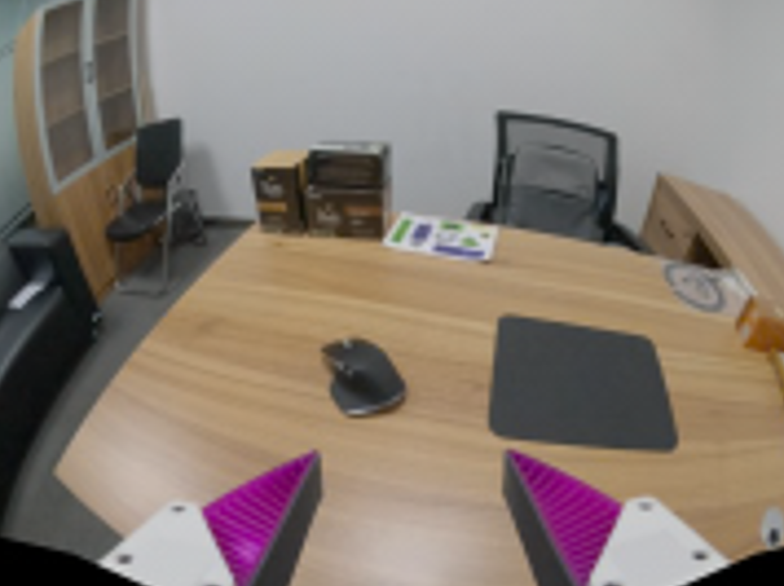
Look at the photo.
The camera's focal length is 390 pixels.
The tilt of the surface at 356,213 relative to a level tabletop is 90°.
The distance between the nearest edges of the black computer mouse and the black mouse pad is 0.099 metres.
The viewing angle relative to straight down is 52°.
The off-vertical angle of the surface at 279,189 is 1°.
